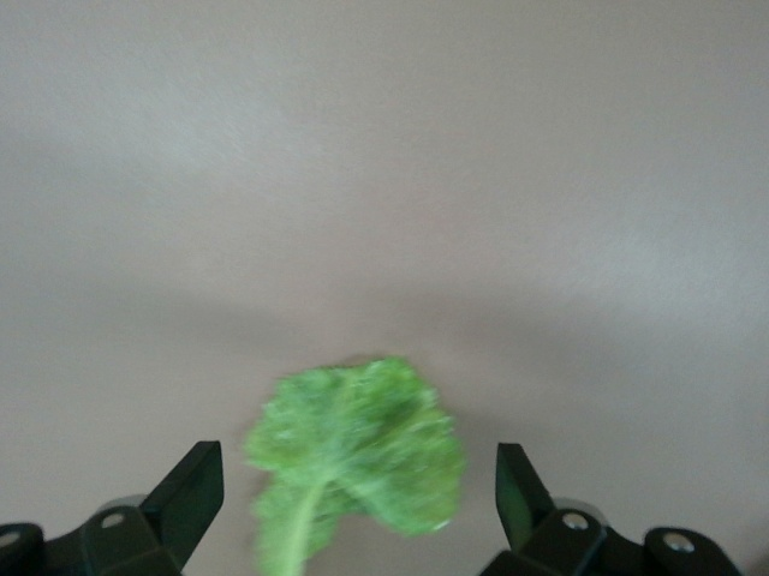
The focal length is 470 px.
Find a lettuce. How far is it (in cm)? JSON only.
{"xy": [356, 438], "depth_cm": 27.7}
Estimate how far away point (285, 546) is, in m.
0.28
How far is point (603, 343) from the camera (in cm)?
29.5
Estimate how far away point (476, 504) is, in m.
0.31
